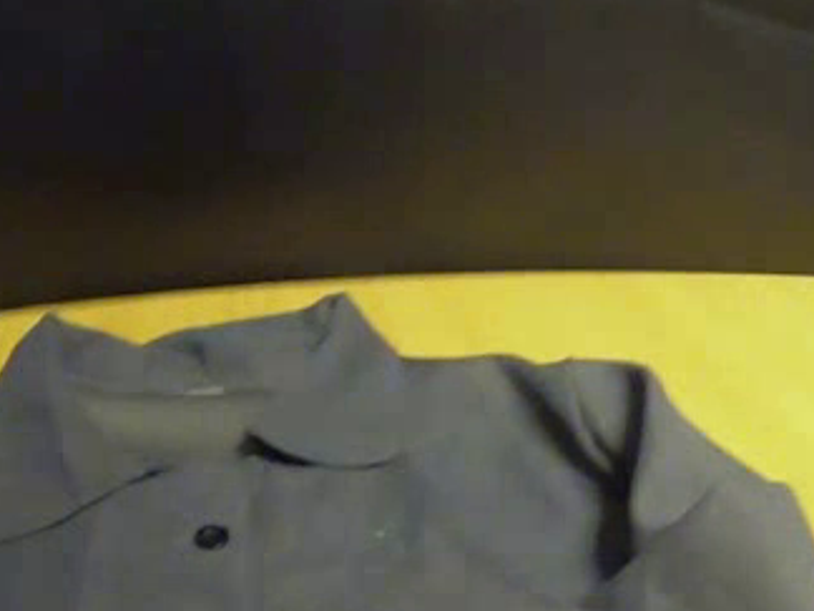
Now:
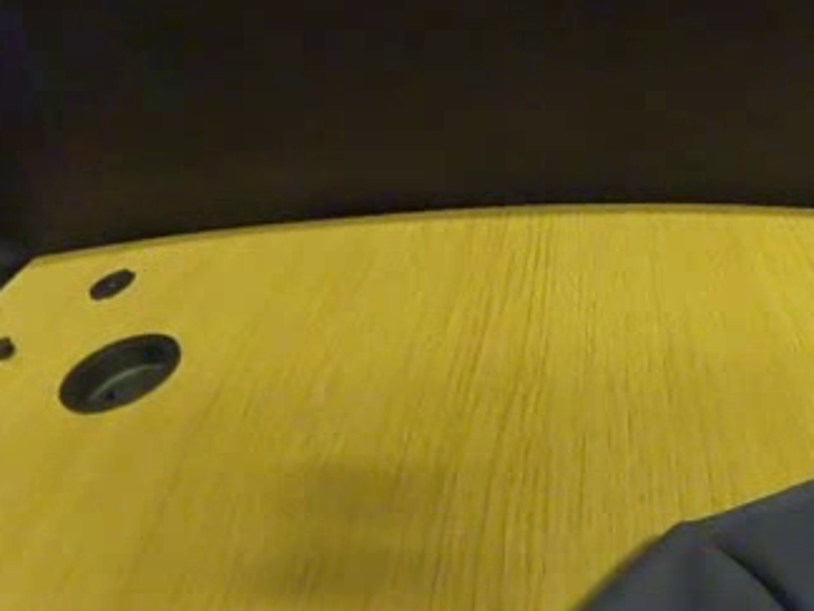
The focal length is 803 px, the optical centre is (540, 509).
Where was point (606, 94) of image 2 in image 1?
out of view
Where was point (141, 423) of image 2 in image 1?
out of view
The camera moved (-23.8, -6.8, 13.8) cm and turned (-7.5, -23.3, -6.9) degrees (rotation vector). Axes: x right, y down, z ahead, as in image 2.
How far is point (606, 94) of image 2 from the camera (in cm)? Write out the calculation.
Same point in image 1: out of view, so can't triangulate
Estimated depth ≈ 28.7 cm
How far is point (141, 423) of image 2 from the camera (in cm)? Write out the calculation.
Same point in image 1: out of view, so can't triangulate
Estimated depth ≈ 25.6 cm
